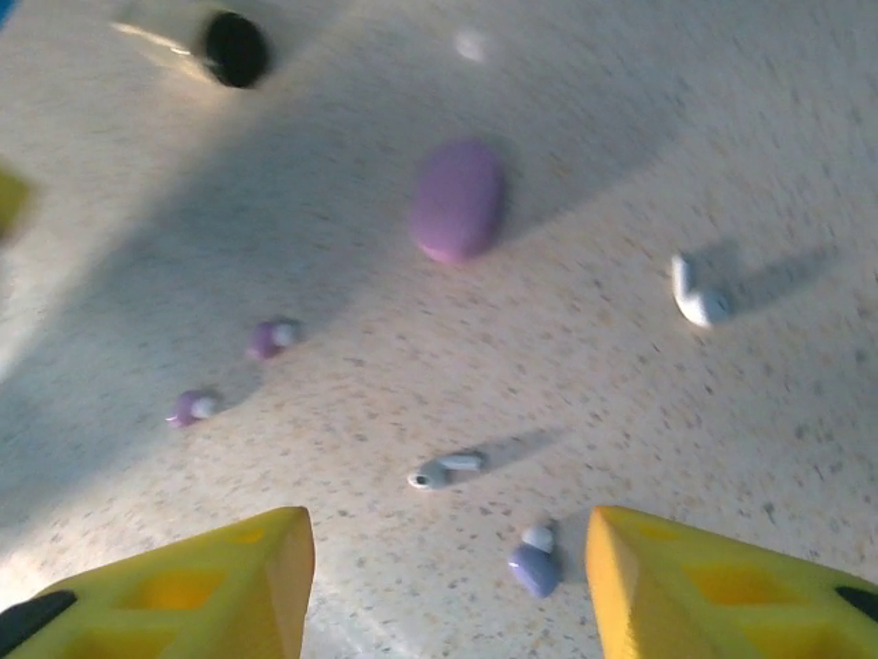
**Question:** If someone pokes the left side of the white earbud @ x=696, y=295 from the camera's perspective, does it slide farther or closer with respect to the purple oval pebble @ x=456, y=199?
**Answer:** farther

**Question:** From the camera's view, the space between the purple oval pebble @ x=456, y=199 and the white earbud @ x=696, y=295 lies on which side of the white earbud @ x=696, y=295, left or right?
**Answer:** left

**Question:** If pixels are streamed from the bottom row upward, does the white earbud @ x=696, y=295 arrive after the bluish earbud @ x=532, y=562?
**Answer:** yes

